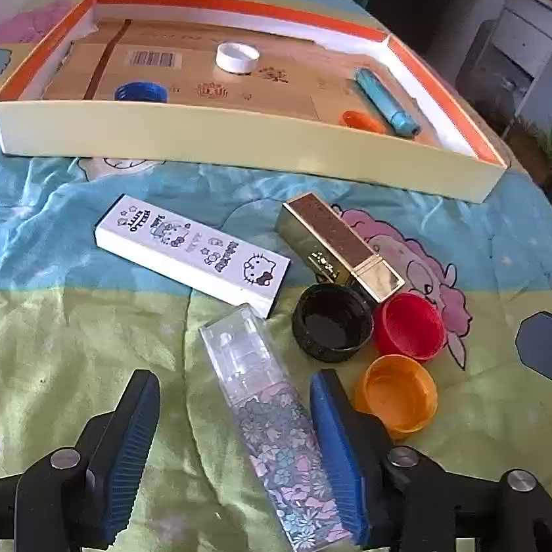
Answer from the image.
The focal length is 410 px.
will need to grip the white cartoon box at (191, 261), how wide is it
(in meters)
Close to 0.025 m.
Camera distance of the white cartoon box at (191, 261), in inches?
Around 6.0 in.
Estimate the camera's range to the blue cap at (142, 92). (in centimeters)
Somewhere near 21.7 cm.
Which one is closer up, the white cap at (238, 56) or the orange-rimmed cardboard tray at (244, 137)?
Pretty sure it's the orange-rimmed cardboard tray.
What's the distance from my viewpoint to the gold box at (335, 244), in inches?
6.3 in.
